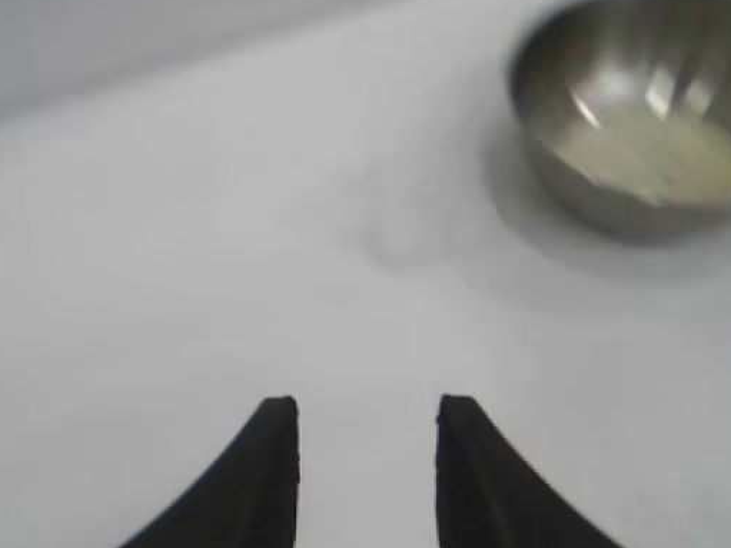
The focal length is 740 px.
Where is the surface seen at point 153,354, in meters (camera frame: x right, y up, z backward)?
(-0.141, -0.053, -0.492)

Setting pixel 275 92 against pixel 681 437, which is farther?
pixel 275 92

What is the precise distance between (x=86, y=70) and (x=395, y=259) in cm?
33.1

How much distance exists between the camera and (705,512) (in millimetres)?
401

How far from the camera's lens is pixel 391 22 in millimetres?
679

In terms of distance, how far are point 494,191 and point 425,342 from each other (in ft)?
0.457

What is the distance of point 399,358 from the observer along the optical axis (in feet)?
1.552

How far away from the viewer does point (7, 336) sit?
511mm

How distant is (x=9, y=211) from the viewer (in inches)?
23.00

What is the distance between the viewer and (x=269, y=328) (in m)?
0.496

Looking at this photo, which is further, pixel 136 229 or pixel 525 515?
pixel 136 229

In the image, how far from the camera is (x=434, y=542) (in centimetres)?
40.4

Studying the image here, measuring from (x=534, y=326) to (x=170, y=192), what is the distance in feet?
0.975

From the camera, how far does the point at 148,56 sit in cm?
65.0

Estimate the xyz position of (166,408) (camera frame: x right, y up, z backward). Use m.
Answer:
(-0.125, -0.085, -0.467)

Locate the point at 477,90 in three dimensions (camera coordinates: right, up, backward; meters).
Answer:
(0.092, 0.152, -0.614)

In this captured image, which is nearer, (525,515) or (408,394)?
(525,515)

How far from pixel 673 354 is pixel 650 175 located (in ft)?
0.484

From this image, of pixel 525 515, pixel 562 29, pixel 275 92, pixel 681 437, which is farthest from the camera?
pixel 275 92

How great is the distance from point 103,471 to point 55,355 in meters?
0.098

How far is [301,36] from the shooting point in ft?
2.223

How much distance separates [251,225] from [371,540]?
0.818ft

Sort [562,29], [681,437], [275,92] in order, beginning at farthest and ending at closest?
[275,92]
[562,29]
[681,437]
